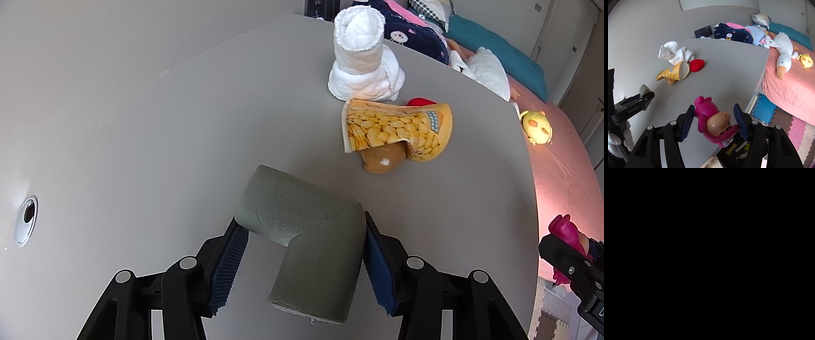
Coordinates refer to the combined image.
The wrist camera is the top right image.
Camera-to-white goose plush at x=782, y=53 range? 53.1 centimeters
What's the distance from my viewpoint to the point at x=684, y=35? 47.0 centimeters
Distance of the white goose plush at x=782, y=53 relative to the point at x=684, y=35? 83.9 centimeters
